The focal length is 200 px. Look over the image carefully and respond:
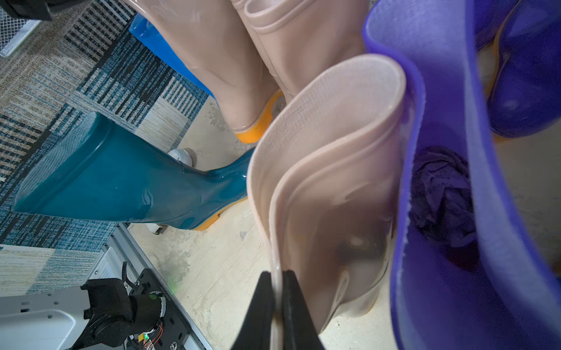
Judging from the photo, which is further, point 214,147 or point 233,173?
point 214,147

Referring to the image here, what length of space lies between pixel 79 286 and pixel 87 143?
9.64 inches

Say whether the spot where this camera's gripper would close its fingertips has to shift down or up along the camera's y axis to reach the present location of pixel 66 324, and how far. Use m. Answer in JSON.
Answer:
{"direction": "down", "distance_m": 0.142}

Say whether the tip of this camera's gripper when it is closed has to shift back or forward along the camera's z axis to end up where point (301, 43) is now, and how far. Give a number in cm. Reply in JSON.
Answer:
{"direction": "forward", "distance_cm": 9.4}

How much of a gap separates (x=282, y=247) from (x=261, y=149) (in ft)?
0.175

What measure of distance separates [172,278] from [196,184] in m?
0.239

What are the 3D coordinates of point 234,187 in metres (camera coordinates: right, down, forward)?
(-0.092, 0.029, 0.424)

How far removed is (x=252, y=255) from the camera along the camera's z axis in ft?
1.253

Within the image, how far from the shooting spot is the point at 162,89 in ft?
1.939

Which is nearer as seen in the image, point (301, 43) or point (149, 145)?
point (301, 43)

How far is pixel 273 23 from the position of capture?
16.7 centimetres

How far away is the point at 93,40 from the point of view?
453mm

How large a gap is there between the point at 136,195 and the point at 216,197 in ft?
0.470

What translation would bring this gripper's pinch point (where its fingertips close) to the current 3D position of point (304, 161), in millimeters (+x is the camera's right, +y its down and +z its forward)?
(13, -56, 3)

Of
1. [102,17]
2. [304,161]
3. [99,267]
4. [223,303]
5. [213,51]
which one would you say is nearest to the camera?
[304,161]

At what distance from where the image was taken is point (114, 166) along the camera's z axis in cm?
25.3

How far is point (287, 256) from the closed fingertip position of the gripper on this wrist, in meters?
0.013

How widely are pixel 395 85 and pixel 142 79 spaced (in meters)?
0.660

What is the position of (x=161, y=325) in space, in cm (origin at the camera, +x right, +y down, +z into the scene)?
(-23.4, 28.8, 39.9)

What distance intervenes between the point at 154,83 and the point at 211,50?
18.09 inches

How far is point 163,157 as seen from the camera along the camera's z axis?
0.969 ft

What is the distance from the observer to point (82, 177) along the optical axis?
0.242 metres

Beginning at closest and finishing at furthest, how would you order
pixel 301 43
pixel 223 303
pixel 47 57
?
pixel 301 43, pixel 223 303, pixel 47 57

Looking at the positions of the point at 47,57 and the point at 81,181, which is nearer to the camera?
the point at 81,181

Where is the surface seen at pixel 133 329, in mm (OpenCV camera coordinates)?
(-257, 262, 352)

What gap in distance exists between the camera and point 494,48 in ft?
1.000

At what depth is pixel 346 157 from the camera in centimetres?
9.7
